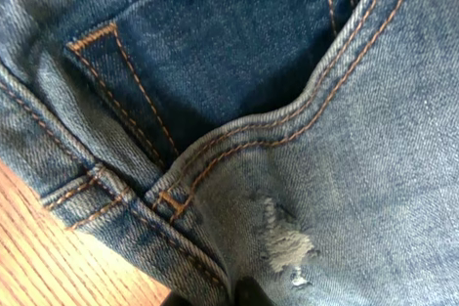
end effector aim correction toward the pocket at (191, 68) = Left: 0.01m and up: 0.06m.
the jeans at (396, 166) left or right of hand = Right.
the jeans at (396, 166) distance to camera = 0.12m.
the jeans at (396, 166) vertical offset from gripper line, tool frame = Up: 0.02m.
